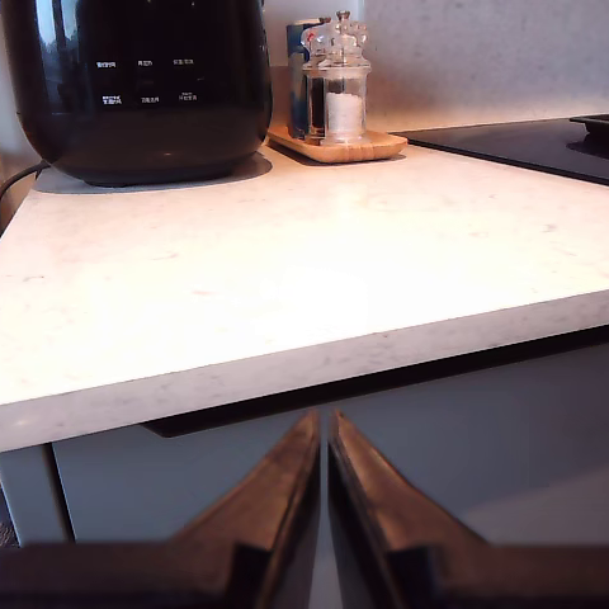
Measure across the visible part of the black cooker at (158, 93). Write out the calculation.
Real size ~ 23.2 cm
Opposite edges: (14, 93), (272, 93)
Size in pixels = 272 - 14 = 258 px
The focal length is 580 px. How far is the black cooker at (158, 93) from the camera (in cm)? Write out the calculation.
Distance from the camera = focal length * real size / size in pixels = 580 * 23.2 / 258 = 52.2 cm
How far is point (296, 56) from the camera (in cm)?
76.4
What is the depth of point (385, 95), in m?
0.907
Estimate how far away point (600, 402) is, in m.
0.297
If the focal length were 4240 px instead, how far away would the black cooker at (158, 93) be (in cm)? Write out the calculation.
Distance from the camera = focal length * real size / size in pixels = 4240 * 23.2 / 258 = 381.3 cm
